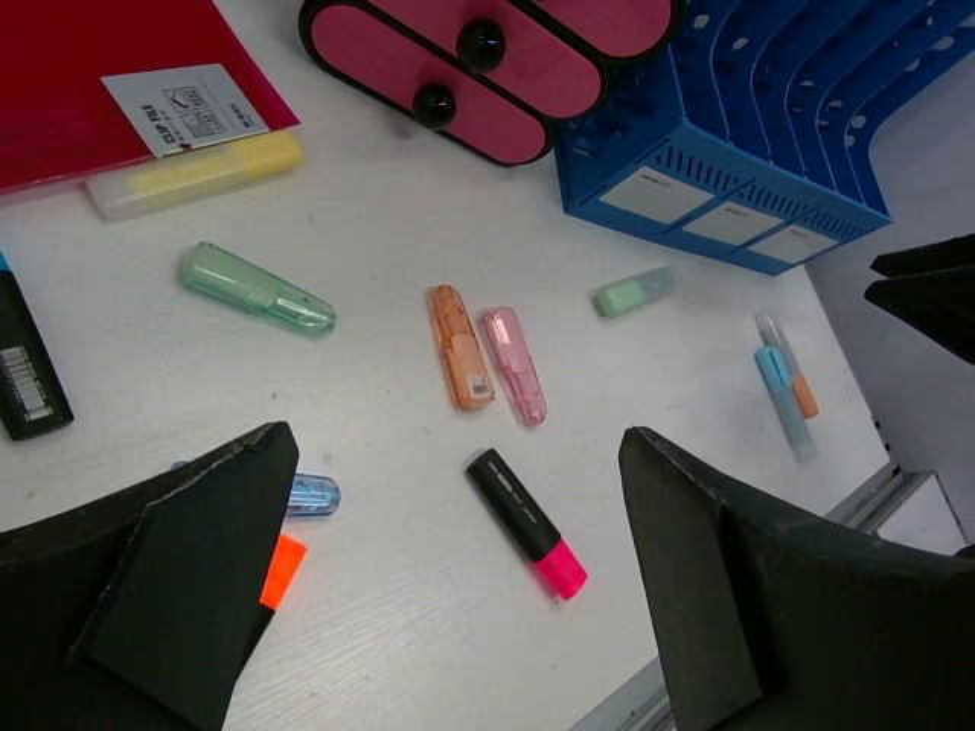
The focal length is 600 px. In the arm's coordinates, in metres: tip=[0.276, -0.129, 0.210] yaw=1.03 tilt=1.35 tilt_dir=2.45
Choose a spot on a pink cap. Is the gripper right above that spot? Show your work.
Pink cap: at (559, 570)
Going straight down, the gripper lands at: (252, 536)
Error right in the picture ≈ 0.186 m
Error up in the picture ≈ -0.006 m
Picture right, in the arm's axes = (cos(yaw), sin(yaw)) = (cos(1.03), sin(1.03)) = (0.515, 0.857)
Picture up, in the arm's axes = (-sin(yaw), cos(yaw)) = (-0.857, 0.515)
Move = error right · picture right + error up · picture up = 0.186 · (0.515, 0.857) + (-0.006) · (-0.857, 0.515) = (0.101, 0.156) m
Target = tip + move = (0.276, -0.129) + (0.101, 0.156) = (0.377, 0.027) m
Length of the move = √(0.101² + 0.156²) = 0.186 m
Lined up (within 0.02 m)? 0.186 ≥ 0.02, so no
